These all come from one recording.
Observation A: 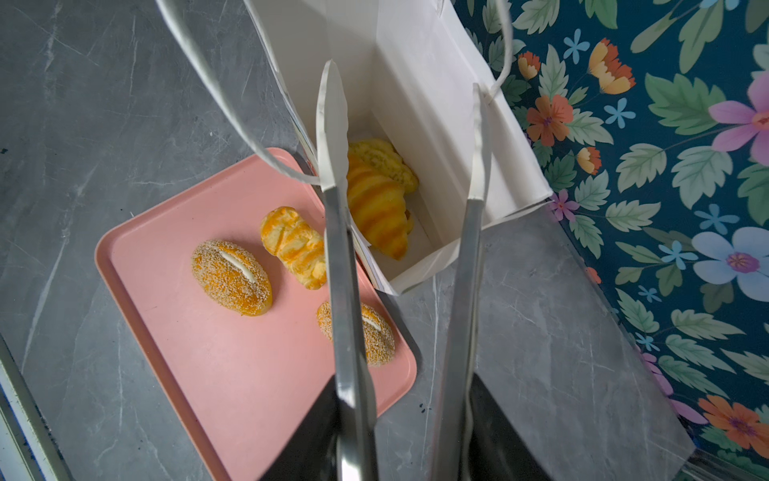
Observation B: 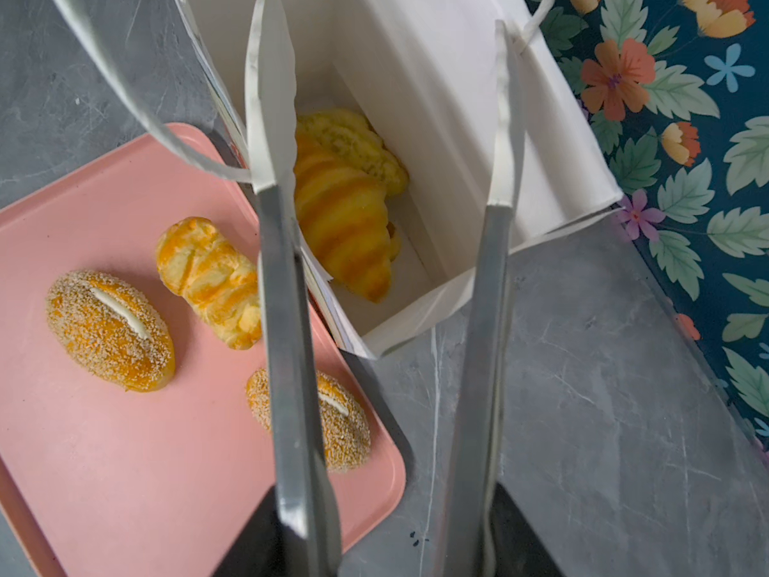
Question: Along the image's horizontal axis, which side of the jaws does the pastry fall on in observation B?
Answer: Left.

